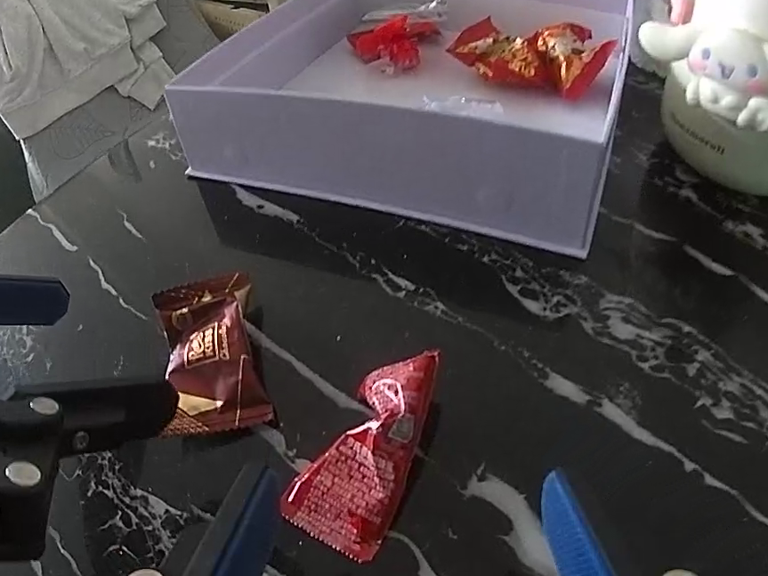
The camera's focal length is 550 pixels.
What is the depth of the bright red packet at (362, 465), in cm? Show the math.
Actual span ≈ 7.1 cm
Edge pixels: (320, 541), (427, 351)
Span in pixels = √((427 − 320)² + (541 − 351)²) = 218 px
Distance from the camera = focal length × actual span / span in pixels = 550 × 7.1 / 218 = 17.9 cm
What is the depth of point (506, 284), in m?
0.226
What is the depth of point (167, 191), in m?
0.288
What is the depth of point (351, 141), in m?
0.232
